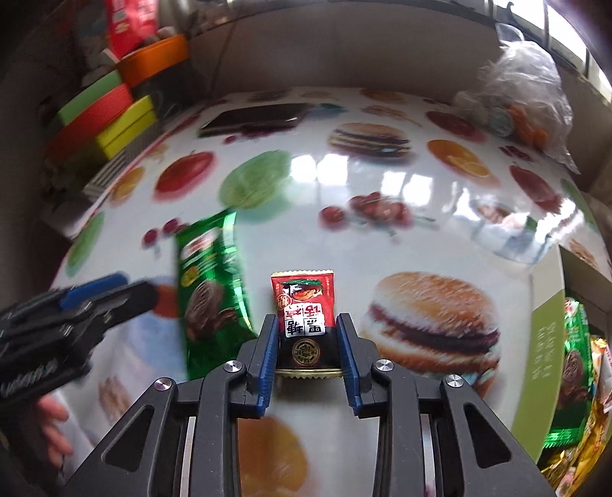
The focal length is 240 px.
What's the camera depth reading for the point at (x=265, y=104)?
34.8 centimeters.
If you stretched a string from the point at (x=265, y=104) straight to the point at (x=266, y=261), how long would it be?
33.7 centimeters.
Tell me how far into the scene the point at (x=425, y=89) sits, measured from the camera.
32.2 centimeters.
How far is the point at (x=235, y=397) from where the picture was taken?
6.7 centimeters.
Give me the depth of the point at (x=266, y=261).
16.1 centimeters.
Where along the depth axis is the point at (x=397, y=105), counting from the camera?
29.2 centimeters.
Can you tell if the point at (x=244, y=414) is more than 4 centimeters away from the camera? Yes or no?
Yes.
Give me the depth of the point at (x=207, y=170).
24.1 centimeters.
